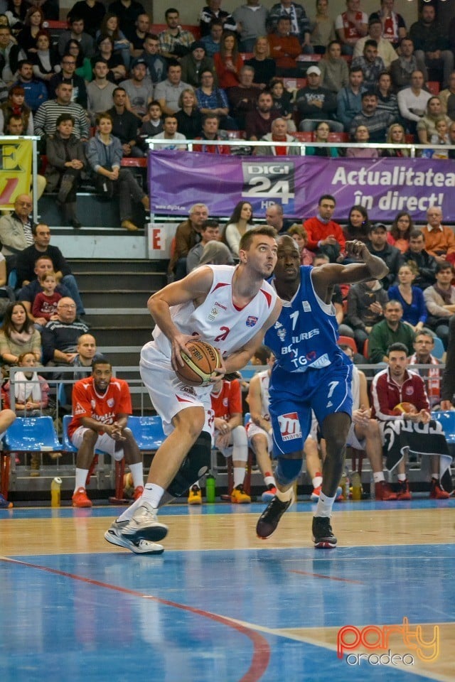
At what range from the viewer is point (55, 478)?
12.2 meters

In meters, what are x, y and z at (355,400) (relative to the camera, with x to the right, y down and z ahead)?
(1.44, 0.67, 12.64)

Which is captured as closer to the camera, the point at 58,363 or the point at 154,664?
the point at 154,664

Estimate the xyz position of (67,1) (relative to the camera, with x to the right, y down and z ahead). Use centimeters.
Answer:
(-297, -630, 2078)

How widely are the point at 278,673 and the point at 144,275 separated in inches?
520

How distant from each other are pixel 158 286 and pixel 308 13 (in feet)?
28.7

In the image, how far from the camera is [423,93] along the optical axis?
19500 mm

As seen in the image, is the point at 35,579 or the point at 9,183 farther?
the point at 9,183

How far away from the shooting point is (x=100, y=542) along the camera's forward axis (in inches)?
294

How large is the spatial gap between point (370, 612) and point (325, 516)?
110 inches

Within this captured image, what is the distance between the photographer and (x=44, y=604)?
15.0 ft

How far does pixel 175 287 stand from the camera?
6.52 m

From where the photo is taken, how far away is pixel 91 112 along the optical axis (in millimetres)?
17297

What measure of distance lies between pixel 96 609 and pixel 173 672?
3.92ft

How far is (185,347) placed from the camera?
6.29 metres

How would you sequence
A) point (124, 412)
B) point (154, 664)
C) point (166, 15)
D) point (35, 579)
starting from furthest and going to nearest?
1. point (166, 15)
2. point (124, 412)
3. point (35, 579)
4. point (154, 664)

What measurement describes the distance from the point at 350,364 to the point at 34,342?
669 centimetres

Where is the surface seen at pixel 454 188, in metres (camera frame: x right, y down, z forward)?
(3.56, -2.39, 17.61)

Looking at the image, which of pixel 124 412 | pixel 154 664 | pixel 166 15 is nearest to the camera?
pixel 154 664

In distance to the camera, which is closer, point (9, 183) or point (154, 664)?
point (154, 664)

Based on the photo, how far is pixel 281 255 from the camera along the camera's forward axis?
7152mm

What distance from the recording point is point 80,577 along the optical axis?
5.44 m

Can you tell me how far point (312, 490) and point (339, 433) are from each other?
6.64m
